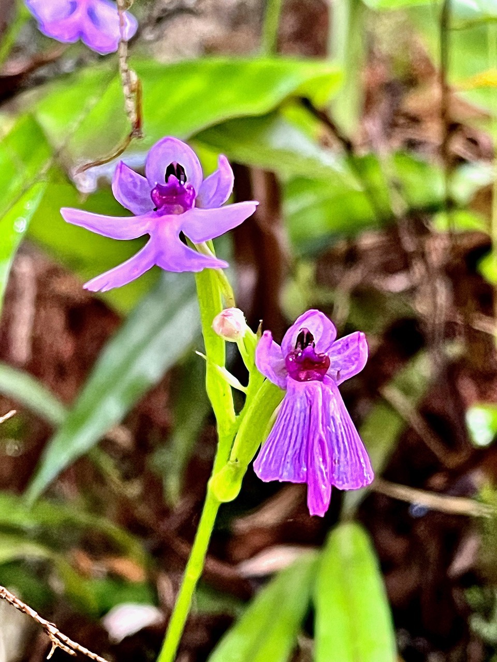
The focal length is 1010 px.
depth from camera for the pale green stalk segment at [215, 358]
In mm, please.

The camera is 123 mm from the pale green stalk segment at [215, 358].

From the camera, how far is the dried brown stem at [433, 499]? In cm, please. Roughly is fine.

Estimated at 19 cm.

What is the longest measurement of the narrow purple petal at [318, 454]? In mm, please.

close to 15 mm

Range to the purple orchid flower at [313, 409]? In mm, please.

Depth: 113 mm.

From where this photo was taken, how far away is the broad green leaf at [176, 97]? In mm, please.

187 mm from the camera.

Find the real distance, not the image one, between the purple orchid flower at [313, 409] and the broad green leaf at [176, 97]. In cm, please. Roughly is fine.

Best guess: 9 cm.

